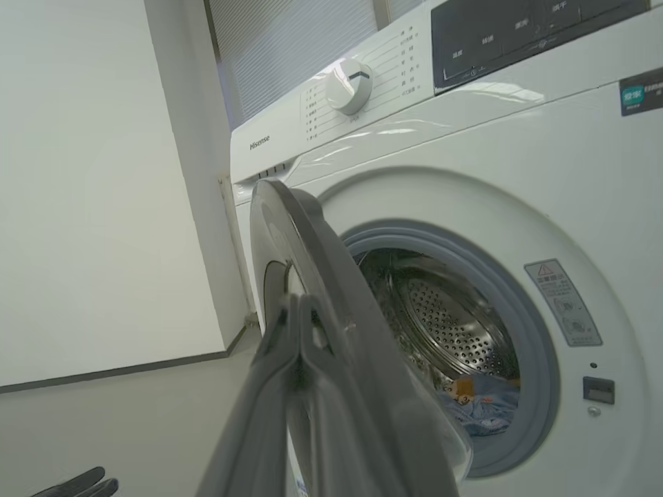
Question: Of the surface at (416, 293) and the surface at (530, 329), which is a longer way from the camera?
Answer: the surface at (416, 293)

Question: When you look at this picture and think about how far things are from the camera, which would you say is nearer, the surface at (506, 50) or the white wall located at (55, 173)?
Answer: the surface at (506, 50)

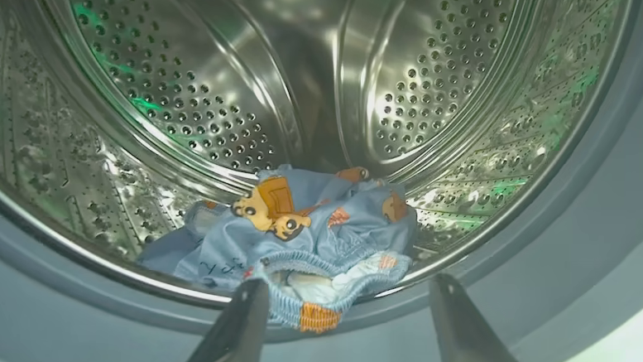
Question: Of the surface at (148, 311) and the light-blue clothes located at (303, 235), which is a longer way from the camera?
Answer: the light-blue clothes located at (303, 235)

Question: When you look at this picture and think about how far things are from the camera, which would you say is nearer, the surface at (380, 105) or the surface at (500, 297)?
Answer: the surface at (500, 297)

